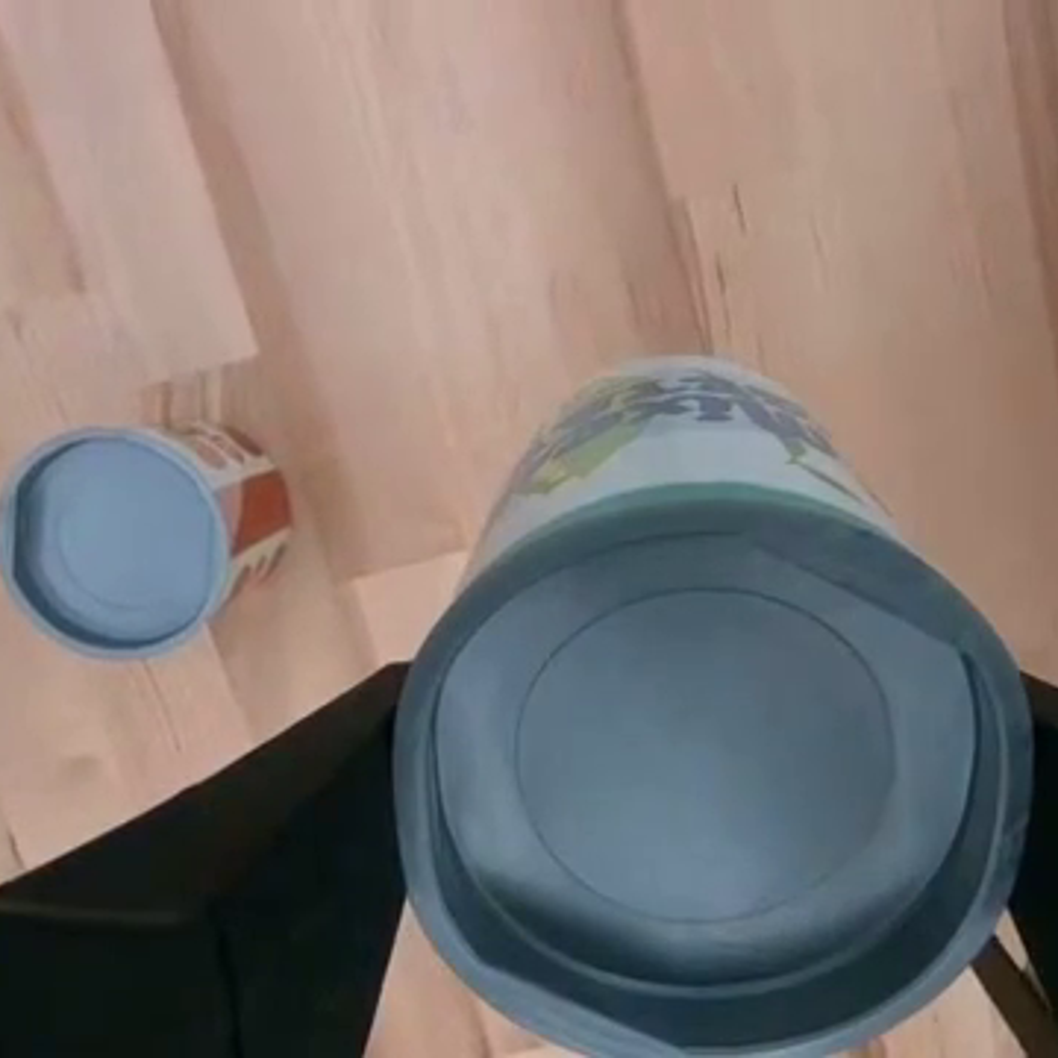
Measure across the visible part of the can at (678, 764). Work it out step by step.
Real size ~ 6.2 cm
Opposite edges: (447, 965), (919, 557)
Size in pixels = sqrt((919 - 447)**2 + (965 - 557)**2) = 624 px
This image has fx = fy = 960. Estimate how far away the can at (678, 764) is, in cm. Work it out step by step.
Distance = focal length * real size / size in pixels = 960 * 6.2 / 624 = 9.5 cm
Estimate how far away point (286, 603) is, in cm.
32.0
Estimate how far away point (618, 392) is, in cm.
14.7
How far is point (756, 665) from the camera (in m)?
0.096
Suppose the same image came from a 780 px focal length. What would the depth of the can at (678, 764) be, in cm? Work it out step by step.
Distance = focal length * real size / size in pixels = 780 * 6.2 / 624 = 7.8 cm
